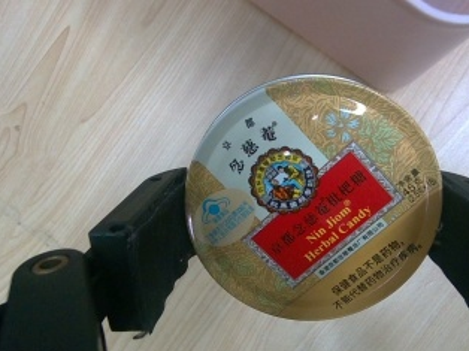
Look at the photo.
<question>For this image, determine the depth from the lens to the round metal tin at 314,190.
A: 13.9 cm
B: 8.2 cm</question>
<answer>B</answer>
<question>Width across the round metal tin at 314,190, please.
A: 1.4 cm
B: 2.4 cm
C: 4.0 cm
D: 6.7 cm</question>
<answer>D</answer>
